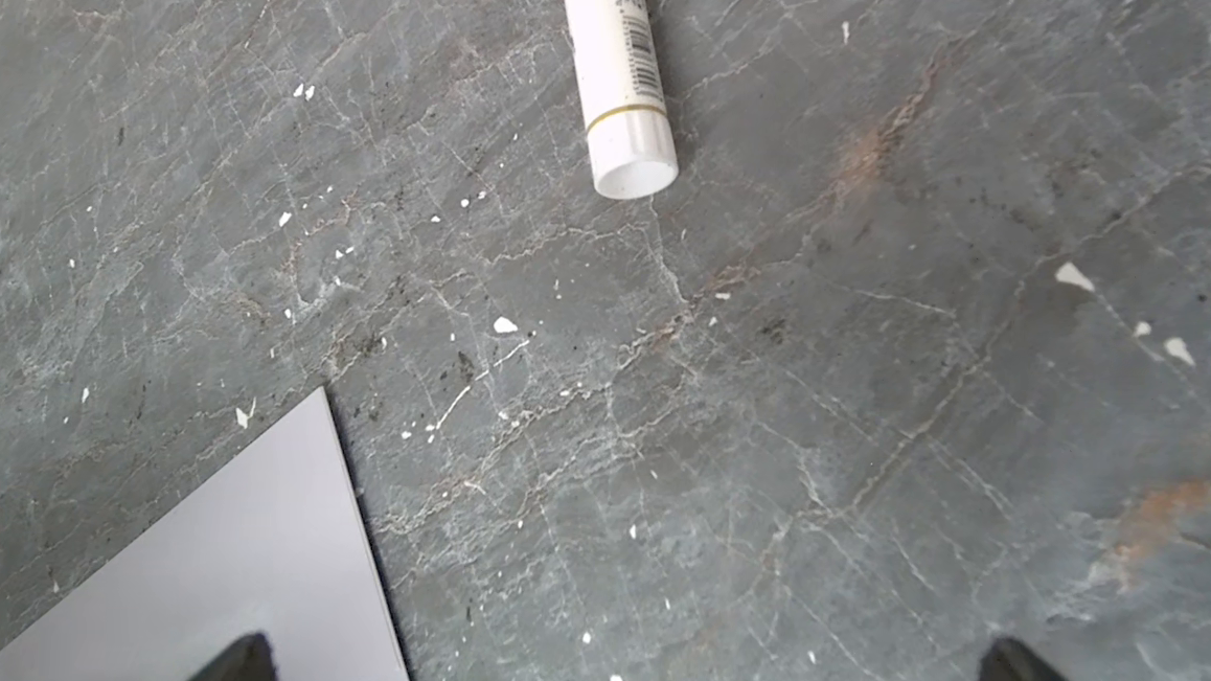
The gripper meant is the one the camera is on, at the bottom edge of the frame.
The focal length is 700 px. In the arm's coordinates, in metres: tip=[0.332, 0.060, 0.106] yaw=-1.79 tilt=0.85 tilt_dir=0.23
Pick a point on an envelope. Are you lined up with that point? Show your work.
Envelope: at (252, 560)
Spot straight below the gripper: (790, 576)
Error right in the image ≈ -0.195 m
Error up in the image ≈ -0.003 m
Image right, in the arm's axes = (cos(yaw), sin(yaw)) = (cos(-1.79), sin(-1.79)) = (-0.217, -0.976)
Image up, in the arm's axes = (-sin(yaw), cos(yaw)) = (0.976, -0.217)
Move = error right × image right + error up × image up = -0.195 × (-0.217, -0.976) + (-0.003) × (0.976, -0.217) = (0.039, 0.191) m
Target = tip + move = (0.332, 0.060) + (0.039, 0.191) = (0.371, 0.251) m
Length of the move = √(0.039² + 0.191²) = 0.195 m
Lined up (within 0.02 m)? 0.195 ≥ 0.02, so no
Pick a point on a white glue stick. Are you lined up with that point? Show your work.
White glue stick: at (629, 137)
Spot straight below the gripper: (790, 576)
Error right in the image ≈ -0.033 m
Error up in the image ≈ 0.110 m
Image right, in the arm's axes = (cos(yaw), sin(yaw)) = (cos(-1.79), sin(-1.79)) = (-0.217, -0.976)
Image up, in the arm's axes = (-sin(yaw), cos(yaw)) = (0.976, -0.217)
Move = error right × image right + error up × image up = -0.033 × (-0.217, -0.976) + 0.110 × (0.976, -0.217) = (0.115, 0.008) m
Target = tip + move = (0.332, 0.060) + (0.115, 0.008) = (0.447, 0.068) m
Length of the move = √(0.115² + 0.008²) = 0.115 m
Lined up (within 0.02 m)? 0.115 ≥ 0.02, so no
